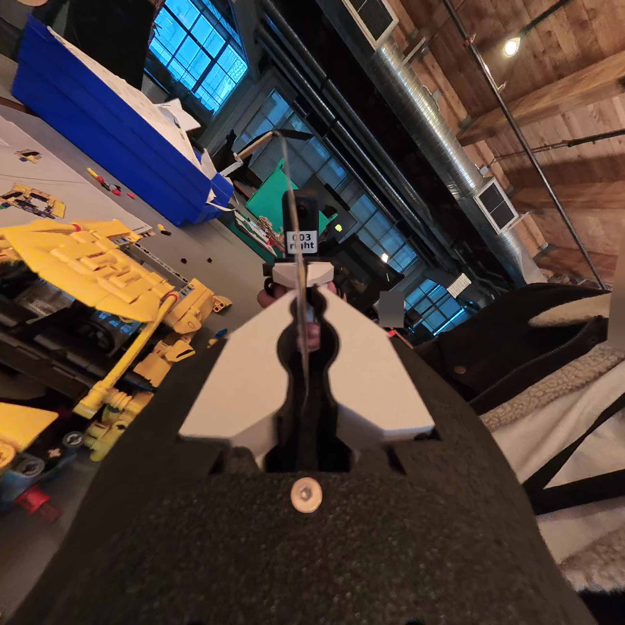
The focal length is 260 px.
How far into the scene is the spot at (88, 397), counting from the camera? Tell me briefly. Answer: The depth is 0.4 ft.
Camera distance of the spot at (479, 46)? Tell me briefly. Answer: I'd say 9.2 ft.
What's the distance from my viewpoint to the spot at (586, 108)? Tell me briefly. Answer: The depth is 8.1 ft.
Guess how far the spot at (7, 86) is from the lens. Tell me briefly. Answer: Depth: 1.2 ft.
